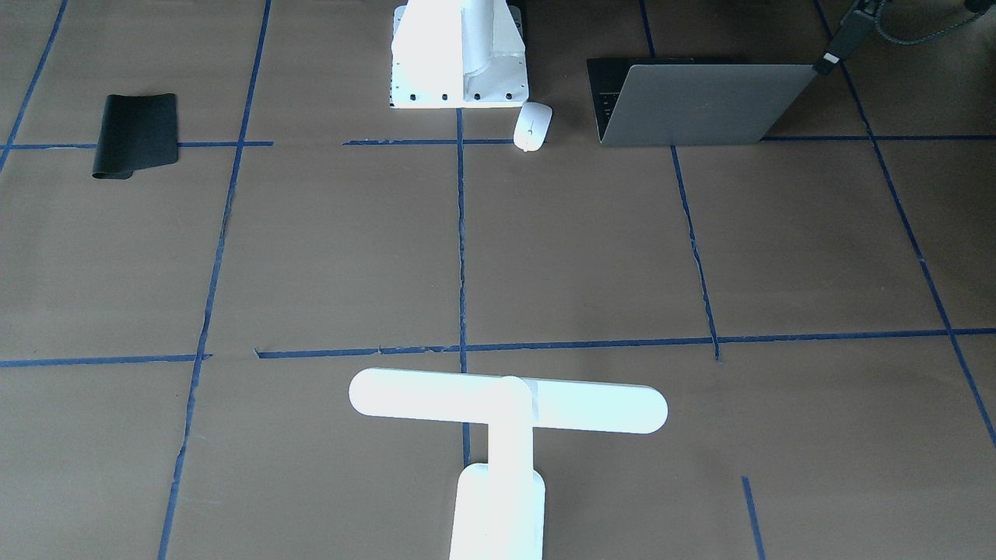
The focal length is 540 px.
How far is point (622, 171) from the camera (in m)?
0.984
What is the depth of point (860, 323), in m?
0.883
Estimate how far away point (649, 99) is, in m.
0.873
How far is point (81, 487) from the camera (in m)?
0.735
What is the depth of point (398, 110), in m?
1.016
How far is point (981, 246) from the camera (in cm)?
96.2
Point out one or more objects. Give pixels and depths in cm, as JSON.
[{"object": "black mouse pad", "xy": [136, 132], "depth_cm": 97.5}, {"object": "grey laptop", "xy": [643, 101], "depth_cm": 87.7}, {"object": "white computer mouse", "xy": [532, 124], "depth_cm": 99.2}, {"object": "white desk lamp", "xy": [500, 505], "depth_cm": 42.3}]
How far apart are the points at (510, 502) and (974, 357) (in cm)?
88.2
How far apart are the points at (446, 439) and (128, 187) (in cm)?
70.0
